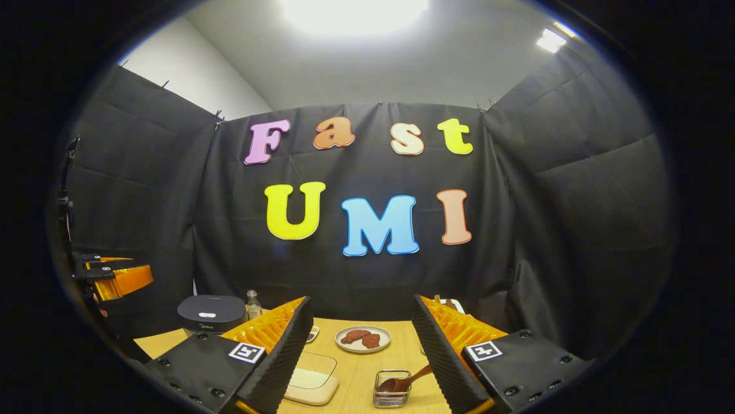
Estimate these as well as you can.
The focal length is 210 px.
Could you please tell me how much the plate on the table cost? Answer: Sorry, the photo can't show that.
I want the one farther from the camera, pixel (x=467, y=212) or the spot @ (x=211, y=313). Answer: pixel (x=467, y=212)
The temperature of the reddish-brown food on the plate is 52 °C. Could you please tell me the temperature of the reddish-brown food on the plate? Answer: The reddish-brown food on the plate is at 52 °C.
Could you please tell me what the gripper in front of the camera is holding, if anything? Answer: The gripper's jaws are open and do not appear to be holding anything.
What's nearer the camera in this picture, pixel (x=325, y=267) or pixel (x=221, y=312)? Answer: pixel (x=221, y=312)
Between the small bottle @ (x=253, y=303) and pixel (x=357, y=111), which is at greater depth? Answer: pixel (x=357, y=111)
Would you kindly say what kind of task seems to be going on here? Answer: Apparently food preparation.
